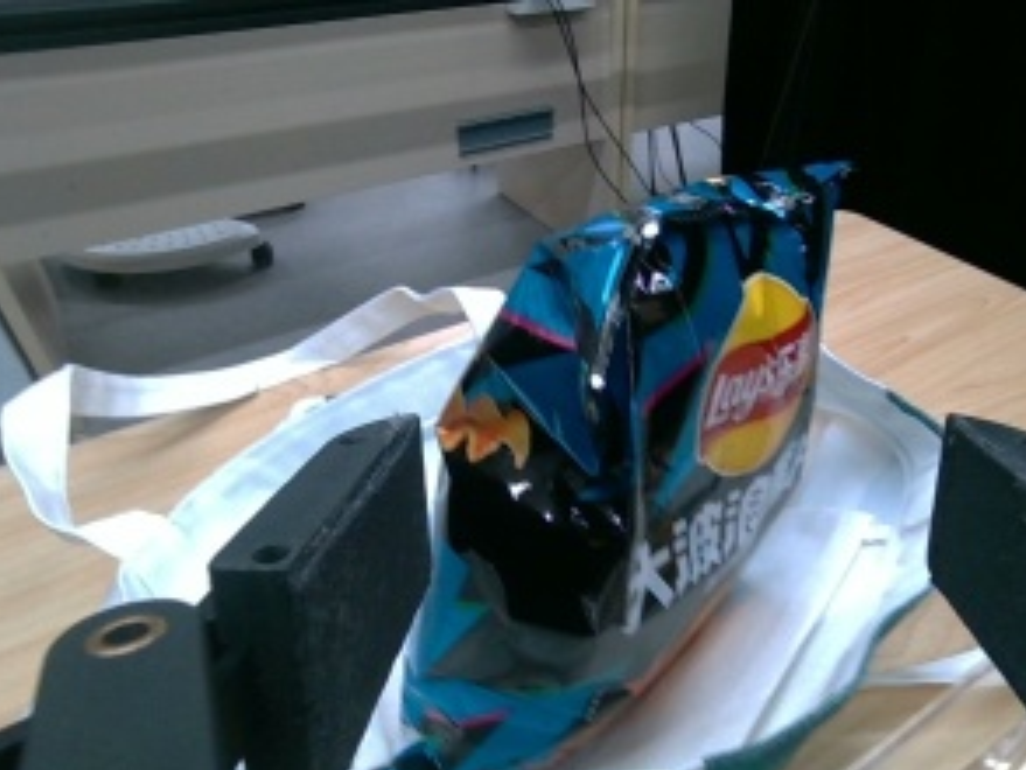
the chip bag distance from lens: 6.9 inches.
